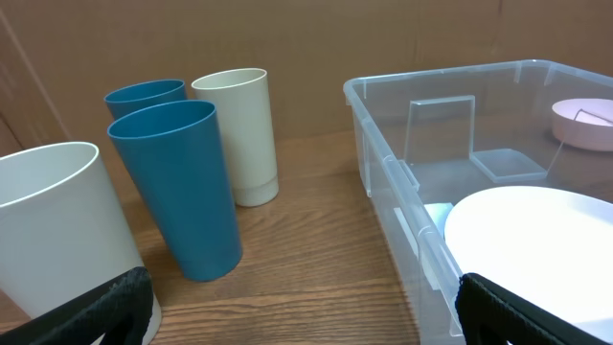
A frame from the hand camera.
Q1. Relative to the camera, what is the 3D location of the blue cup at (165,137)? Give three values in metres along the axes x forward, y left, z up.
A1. (0.231, 0.106, 0.027)

